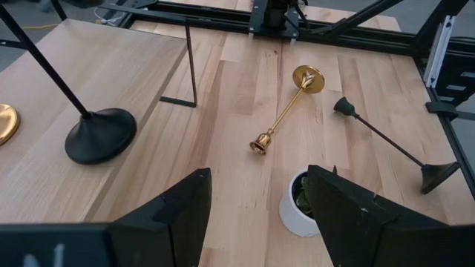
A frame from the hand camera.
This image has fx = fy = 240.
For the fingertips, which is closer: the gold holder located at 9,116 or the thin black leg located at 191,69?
gold holder
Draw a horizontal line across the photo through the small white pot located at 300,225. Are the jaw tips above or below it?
above
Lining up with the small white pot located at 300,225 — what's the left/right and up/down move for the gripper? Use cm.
right by 7, down by 16
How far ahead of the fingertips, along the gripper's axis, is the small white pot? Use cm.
16
